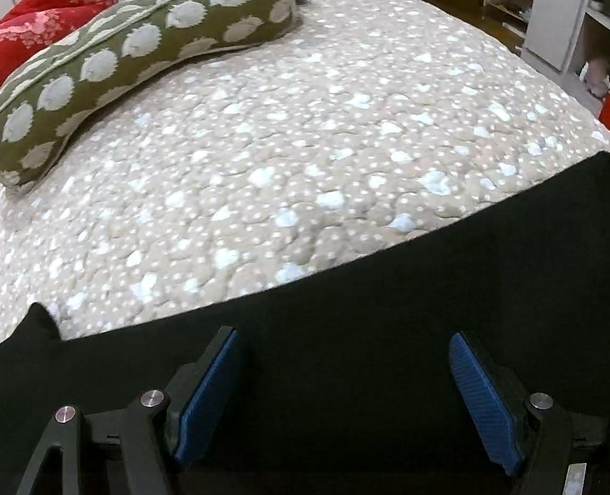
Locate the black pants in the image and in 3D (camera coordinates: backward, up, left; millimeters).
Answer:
(350,342), at (-123, -37, -17)

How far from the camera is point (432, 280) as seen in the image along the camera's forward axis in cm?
12.9

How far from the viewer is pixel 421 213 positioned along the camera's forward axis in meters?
0.167

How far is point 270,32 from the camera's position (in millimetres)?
320

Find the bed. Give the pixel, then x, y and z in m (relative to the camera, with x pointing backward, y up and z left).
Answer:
(296,143), at (-0.214, 0.069, 0.006)

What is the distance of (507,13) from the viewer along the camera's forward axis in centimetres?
139.9

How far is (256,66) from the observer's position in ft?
0.949

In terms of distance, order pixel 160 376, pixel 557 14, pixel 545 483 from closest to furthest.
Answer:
pixel 545 483 < pixel 160 376 < pixel 557 14

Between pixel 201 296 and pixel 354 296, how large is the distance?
0.079 meters

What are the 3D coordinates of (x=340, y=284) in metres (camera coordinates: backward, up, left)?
(-0.137, -0.015, -0.015)

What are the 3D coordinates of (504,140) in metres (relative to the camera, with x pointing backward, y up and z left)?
(-0.185, 0.074, -0.133)

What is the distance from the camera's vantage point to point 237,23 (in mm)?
287

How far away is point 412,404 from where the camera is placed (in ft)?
0.345

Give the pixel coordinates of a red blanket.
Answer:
(2, 42)

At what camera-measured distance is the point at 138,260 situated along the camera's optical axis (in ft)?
0.602

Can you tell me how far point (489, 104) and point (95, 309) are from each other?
0.304m

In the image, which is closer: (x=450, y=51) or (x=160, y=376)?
(x=160, y=376)

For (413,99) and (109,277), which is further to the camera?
(413,99)

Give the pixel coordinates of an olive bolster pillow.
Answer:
[136, 58]

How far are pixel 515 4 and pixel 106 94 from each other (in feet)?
7.353

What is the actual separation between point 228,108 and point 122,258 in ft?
0.487
